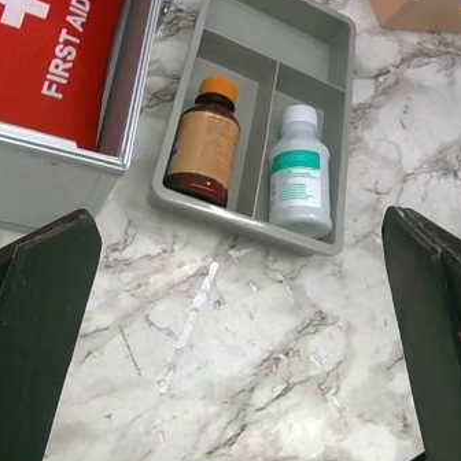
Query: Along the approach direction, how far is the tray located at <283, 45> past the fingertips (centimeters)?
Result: 30.8 cm
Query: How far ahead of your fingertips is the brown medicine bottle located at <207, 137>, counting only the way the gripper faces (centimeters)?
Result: 15.6 cm
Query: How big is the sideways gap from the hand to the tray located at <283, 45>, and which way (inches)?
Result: right by 1.0 in
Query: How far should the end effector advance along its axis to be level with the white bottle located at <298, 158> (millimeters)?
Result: 165 mm
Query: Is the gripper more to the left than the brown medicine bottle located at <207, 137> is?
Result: no
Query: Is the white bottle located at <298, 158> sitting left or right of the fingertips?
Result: right
